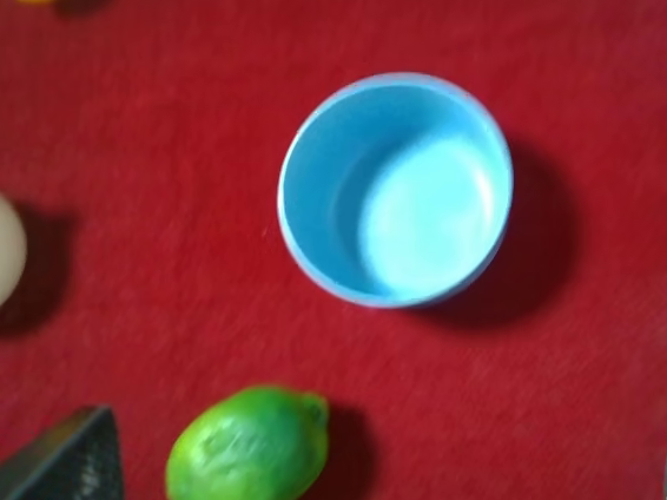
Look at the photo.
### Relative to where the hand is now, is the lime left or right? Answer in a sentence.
The lime lies to the gripper's left.

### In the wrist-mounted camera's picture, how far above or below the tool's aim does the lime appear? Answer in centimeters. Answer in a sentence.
Seen from the wrist camera, the lime sits off the gripper axis vertically, at 13.3 centimetres down.

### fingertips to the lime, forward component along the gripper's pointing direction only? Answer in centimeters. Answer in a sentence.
Only counting the approach direction, the lime is forward of the fingertip plane by 17.4 centimetres.

